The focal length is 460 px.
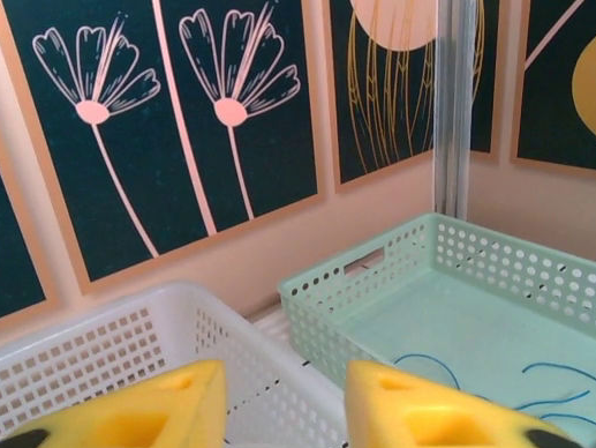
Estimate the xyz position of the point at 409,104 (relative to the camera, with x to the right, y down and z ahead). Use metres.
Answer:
(0.168, -0.180, 0.690)

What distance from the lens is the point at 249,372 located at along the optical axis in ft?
1.210

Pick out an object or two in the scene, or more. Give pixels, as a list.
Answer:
- thin blue cable (564, 366)

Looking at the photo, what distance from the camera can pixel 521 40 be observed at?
2.072 feet

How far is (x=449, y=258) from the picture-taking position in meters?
0.597

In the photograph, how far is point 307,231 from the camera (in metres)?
0.627

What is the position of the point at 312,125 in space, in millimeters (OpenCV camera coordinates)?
(19, -127, 585)

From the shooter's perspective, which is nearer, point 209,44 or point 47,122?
point 47,122

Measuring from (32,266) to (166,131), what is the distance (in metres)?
0.183

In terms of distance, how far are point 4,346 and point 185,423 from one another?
1.316ft

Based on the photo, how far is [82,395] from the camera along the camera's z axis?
0.408 m

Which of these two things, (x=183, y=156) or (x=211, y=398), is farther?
(x=183, y=156)

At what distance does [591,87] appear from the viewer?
0.587 meters

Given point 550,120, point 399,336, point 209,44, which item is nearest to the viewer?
point 209,44

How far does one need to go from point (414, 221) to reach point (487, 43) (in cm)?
30.4

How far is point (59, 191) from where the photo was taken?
415 mm

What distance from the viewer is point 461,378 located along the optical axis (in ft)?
1.460

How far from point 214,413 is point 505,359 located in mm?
451
